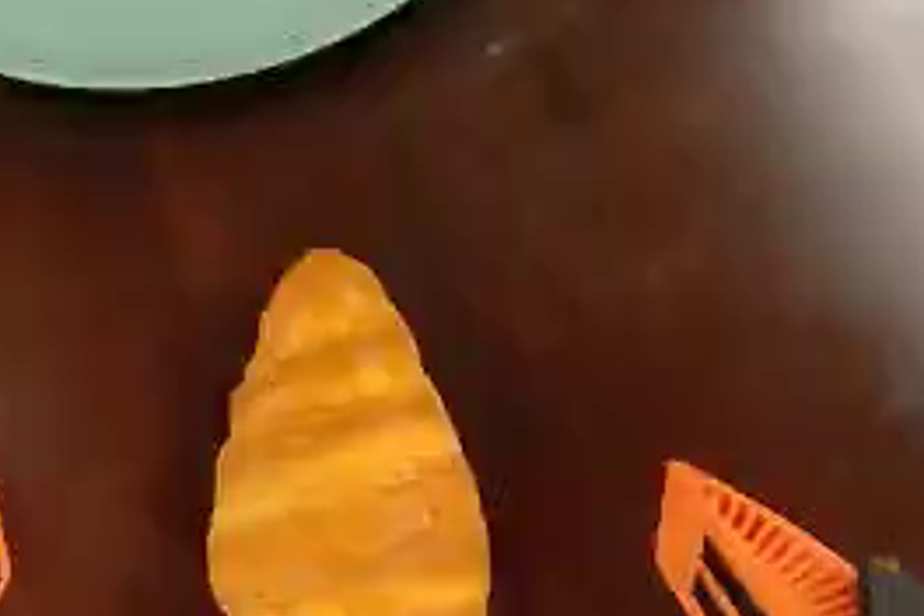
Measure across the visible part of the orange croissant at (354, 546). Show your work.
True size ≈ 6.3 cm
Edge pixels: (211, 546), (484, 546)
Size in pixels = 484 - 211 = 273 px
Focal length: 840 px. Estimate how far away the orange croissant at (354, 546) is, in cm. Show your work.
Depth = focal length · true size / size in pixels = 840 · 6.3 / 273 = 19.4 cm
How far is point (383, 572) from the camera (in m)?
0.18
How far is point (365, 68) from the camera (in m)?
0.24
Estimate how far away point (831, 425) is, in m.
0.23
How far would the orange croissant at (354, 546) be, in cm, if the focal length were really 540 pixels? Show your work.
Depth = focal length · true size / size in pixels = 540 · 6.3 / 273 = 12.5 cm
